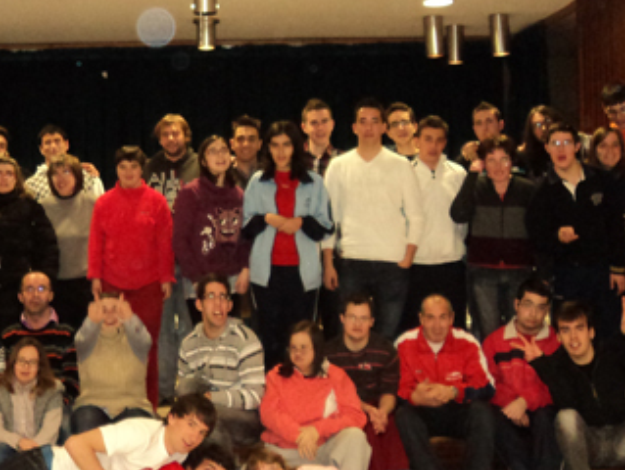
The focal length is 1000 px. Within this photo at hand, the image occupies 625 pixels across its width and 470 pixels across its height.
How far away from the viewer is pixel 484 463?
4.24m

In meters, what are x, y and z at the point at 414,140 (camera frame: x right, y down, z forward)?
(0.57, -0.54, 5.80)

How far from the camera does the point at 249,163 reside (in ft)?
17.7

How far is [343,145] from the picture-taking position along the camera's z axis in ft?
29.3

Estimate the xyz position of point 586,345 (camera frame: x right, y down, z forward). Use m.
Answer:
(1.15, 0.47, 4.40)

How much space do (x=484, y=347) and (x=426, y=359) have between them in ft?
0.96

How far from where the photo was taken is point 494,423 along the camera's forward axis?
430cm

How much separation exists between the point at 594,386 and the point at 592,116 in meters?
3.21

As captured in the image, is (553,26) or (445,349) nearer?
(445,349)

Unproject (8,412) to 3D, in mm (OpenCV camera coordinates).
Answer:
(-1247, 729, 4045)

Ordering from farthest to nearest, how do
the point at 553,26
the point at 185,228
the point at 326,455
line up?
the point at 553,26
the point at 185,228
the point at 326,455

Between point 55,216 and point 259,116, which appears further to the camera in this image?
point 259,116

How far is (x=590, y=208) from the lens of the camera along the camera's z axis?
195 inches

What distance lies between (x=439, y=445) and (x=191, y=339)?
1254 millimetres

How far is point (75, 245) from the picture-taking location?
5.02m

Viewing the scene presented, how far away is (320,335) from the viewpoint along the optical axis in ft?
13.9

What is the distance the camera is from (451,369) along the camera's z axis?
4.51m

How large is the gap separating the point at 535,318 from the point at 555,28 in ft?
13.5

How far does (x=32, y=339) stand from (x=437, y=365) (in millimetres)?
1779

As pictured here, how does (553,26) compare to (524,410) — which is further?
(553,26)

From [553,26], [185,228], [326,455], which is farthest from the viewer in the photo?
[553,26]

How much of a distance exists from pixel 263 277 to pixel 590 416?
1573 mm

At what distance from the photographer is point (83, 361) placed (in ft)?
14.4
